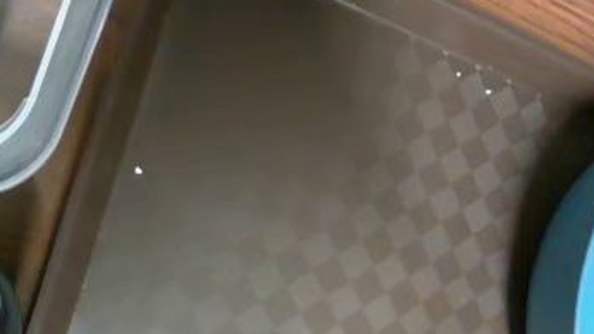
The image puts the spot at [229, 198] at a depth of 21.4 cm.
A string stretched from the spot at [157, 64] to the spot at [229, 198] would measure 5.7 cm.
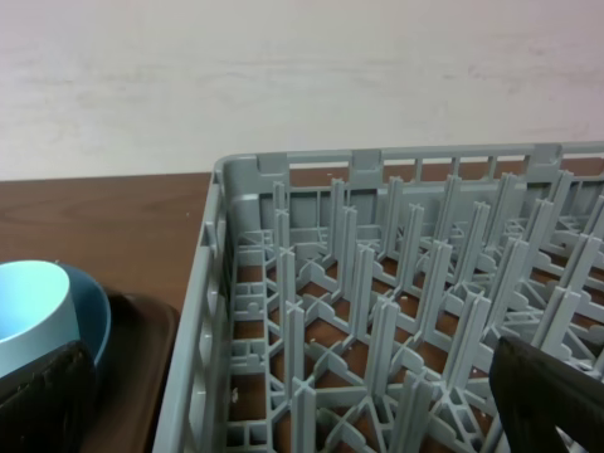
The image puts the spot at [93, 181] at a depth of 58.3 cm.
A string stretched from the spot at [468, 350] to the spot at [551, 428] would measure 18.7 cm.
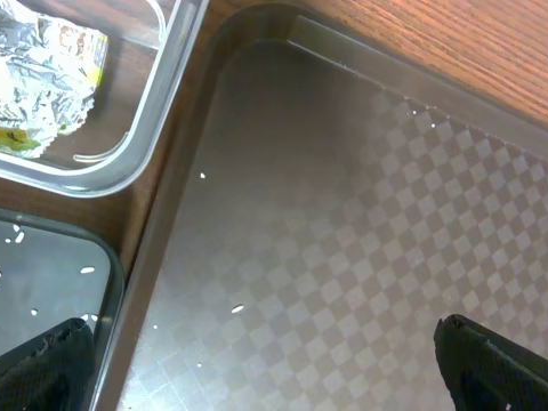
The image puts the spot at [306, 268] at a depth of 22.4 cm.
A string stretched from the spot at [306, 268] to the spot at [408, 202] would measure 8.3 cm.
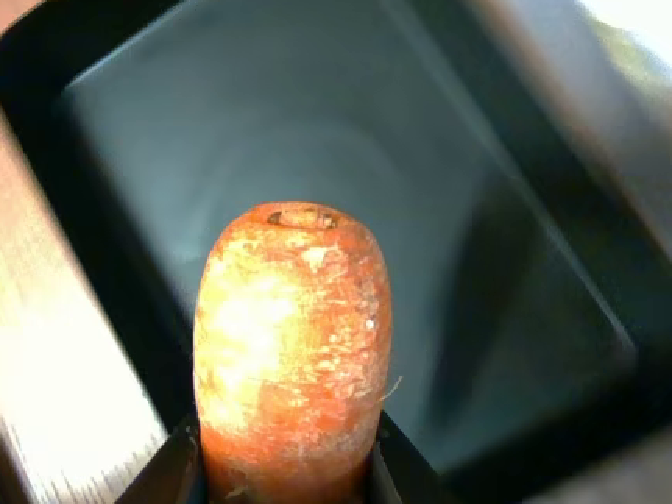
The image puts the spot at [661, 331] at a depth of 21.3 cm.
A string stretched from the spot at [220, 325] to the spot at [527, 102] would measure 19.0 cm.
